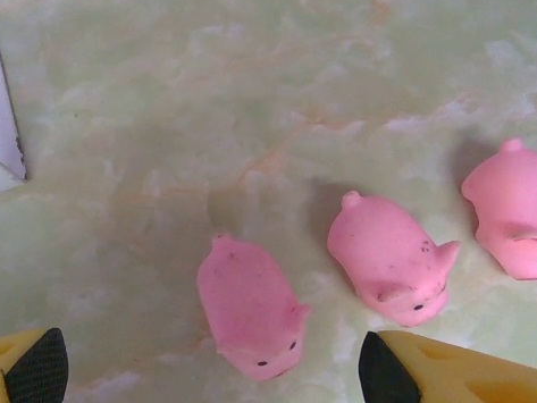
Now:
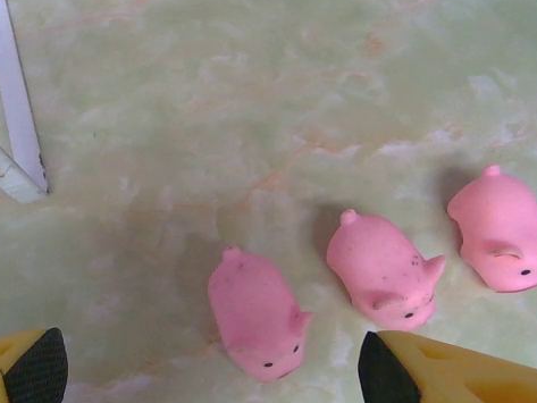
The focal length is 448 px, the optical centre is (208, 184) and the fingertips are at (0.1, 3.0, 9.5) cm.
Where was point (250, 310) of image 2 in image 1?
[241, 304]
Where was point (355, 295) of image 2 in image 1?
[359, 286]
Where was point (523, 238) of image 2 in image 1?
out of view
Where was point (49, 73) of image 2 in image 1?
[27, 50]
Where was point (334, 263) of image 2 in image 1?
[335, 251]
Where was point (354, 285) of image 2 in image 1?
[358, 275]
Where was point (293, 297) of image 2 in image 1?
[290, 289]
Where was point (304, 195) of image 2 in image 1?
[303, 176]
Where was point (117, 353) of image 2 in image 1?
[102, 350]
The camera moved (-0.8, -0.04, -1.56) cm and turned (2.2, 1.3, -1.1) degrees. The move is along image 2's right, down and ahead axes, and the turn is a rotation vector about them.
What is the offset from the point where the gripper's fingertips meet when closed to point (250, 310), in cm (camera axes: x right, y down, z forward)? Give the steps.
Same point in image 1: (241, 304)
Lens distortion: small
Corrected for the turn = (241, 304) rotated by (-2.2, -1.3, 1.1) degrees = (229, 323)
Shift in x = 229 - 250 = -21 px
Pixels from centre = 229 - 208 = 21 px
Depth = (focal length * move right - pixels from centre * move ahead) / shift = (448 * (-0.8) - 21 * (-1.56)) / (-21) = (-358.4 - (-32.76)) / (-21) = -325.64 / (-21) = 15.5 cm
Right of the camera = (x - centre x) * depth / focal length = (250 - 208) * 15.5 / 448 = 1.5 cm
Down from the camera = (y - centre y) * depth / focal length = (310 - 184) * 15.5 / 448 = 4.4 cm
Offset = (right, down, depth) - fingertips = (1.5, 4.4, 15.5) - (0.1, 3.0, 9.5) = (1.4, 1.4, 6.0) cm
Between the fingers? no
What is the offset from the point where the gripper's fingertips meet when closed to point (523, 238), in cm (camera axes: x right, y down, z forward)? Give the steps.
Same point in image 1: out of view, so can't triangulate
Depth by eye: about 16.5 cm
Right of the camera: about 11.8 cm
Down from the camera: about 2.0 cm
Offset = (right, down, depth) - fingertips = (11.8, 2.0, 16.5) - (0.1, 3.0, 9.5) = (11.7, -1.0, 7.0) cm
Between the fingers? no
